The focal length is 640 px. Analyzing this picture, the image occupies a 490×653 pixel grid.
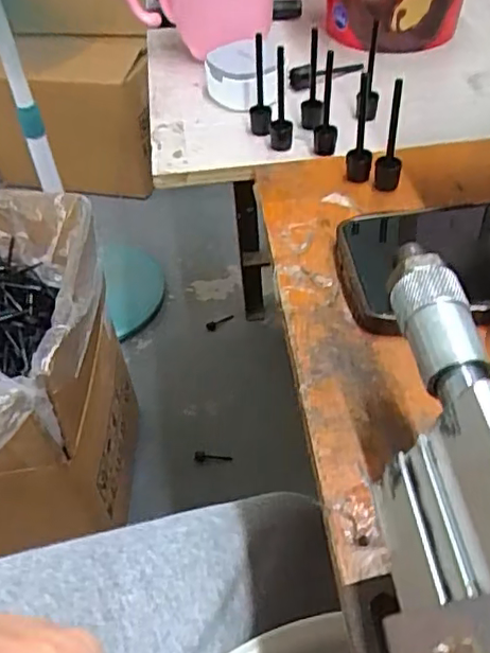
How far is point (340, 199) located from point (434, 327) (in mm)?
183

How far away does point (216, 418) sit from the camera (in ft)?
3.761

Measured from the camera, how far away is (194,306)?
132.4 centimetres

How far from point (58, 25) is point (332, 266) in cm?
160.1

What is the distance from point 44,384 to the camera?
65.4 cm

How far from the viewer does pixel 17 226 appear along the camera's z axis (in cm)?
87.9

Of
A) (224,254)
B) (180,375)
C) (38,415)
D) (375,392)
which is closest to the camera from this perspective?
(375,392)

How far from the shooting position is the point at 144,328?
50.71 inches

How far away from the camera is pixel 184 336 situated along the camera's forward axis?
4.186 feet

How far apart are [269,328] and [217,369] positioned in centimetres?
13.5

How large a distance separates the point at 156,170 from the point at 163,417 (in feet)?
2.640

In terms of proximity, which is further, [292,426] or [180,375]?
[180,375]

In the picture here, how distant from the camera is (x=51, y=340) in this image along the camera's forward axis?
668 millimetres

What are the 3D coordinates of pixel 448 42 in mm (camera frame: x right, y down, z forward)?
(163, -228, 515)

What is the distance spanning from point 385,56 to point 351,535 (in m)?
0.407

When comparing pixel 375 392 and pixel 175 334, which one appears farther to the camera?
pixel 175 334

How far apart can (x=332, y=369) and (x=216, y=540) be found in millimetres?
185

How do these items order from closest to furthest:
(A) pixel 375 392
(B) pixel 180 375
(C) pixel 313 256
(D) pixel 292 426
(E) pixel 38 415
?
1. (A) pixel 375 392
2. (C) pixel 313 256
3. (E) pixel 38 415
4. (D) pixel 292 426
5. (B) pixel 180 375

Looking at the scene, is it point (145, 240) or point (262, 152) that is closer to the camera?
point (262, 152)

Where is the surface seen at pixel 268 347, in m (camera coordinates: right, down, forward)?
(0.046, 0.040, 1.220)

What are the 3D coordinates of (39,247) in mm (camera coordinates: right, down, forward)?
(-286, -110, 894)

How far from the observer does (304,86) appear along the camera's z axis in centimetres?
46.0

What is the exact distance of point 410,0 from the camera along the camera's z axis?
47.4 cm
